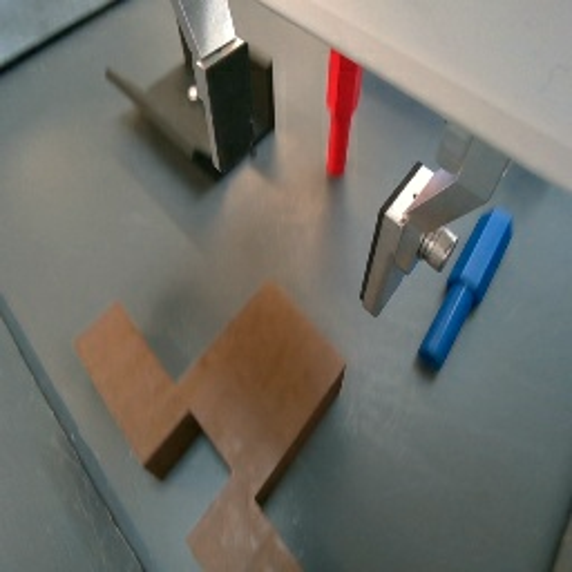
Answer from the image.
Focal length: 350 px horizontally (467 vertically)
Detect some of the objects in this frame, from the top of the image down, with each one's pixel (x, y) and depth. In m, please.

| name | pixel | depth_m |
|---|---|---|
| red plastic peg | [345, 77] | 0.227 |
| blue plastic peg | [490, 237] | 0.228 |
| brown wooden block | [264, 383] | 0.184 |

